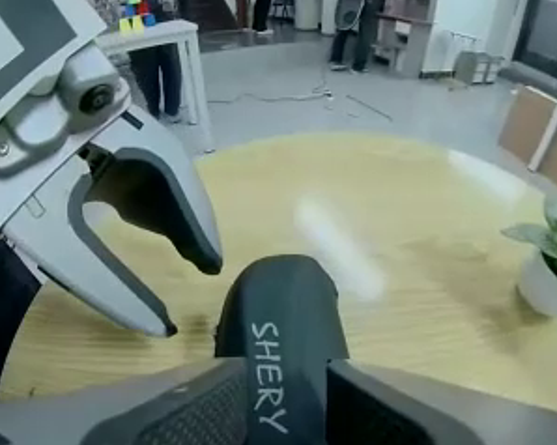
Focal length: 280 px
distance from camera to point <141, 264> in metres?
0.25
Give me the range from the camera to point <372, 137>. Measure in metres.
0.41
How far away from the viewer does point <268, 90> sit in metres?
2.79
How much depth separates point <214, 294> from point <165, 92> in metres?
1.95
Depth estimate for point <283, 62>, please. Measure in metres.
3.46
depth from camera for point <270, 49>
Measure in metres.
3.27
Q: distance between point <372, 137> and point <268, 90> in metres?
2.71
